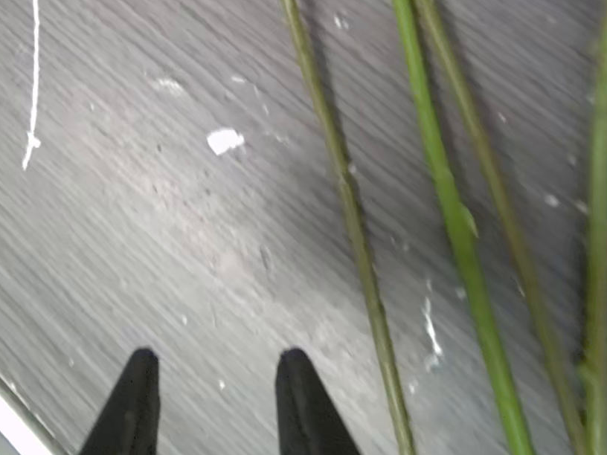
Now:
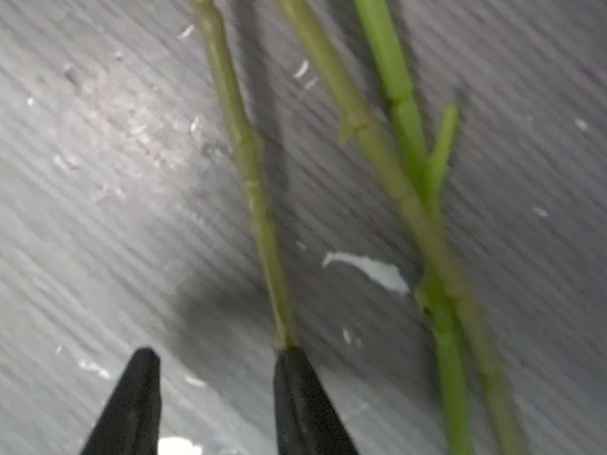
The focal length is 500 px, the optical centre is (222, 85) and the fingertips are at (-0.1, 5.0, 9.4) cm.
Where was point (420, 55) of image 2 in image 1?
out of view
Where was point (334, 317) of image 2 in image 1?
[328, 9]
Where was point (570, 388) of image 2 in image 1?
[487, 30]
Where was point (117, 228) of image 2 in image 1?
out of view
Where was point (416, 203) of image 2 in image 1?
out of view
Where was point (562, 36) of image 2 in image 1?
out of view
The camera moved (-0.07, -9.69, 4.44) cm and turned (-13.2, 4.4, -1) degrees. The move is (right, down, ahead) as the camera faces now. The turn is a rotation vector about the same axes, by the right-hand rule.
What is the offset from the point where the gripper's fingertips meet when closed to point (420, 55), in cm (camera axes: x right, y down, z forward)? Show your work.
In image 1: out of view, so can't triangulate
Depth ≈ 8.4 cm
Right of the camera = (x − centre x) × depth / focal length = (420 − 222) × 8.4 / 500 = 3.3 cm
Down from the camera = (y − centre y) × depth / focal length = (55 − 85) × 8.4 / 500 = -0.5 cm
From the fingertips = (right, down, depth) − fingertips = (3.3, -0.5, 8.4) − (-0.1, 5.0, 9.4) = (3.4, -5.5, -1.0) cm
Between the fingers? no
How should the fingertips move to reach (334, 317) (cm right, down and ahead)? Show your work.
In image 1: (328, 9)
Lens distortion: small
Without the rotation = (328, 9) rotated by (13.2, -4.4, 1) degrees = (296, -112)
Parallax in y = -112 − 317 = -429 px
Pixels from centre = -112 − 85 = -197 px
Depth = (focal length × move down − pixels from centre × move ahead) / parallax = (500 × (-9.69) − (-197) × 4.44) / (-429) = (-4845 − (-874.68)) / (-429) = -3970.32 / (-429) = 9.3 cm
Right of the camera ≈ 2.1 cm
Down from the camera ≈ 4.0 cm
From the fingertips = (right, down, depth) − fingertips = (2.1, 4.0, 9.3) − (-0.1, 5.0, 9.4) = (2.2, -1.0, -0.1) cm
Between the fingers? maybe
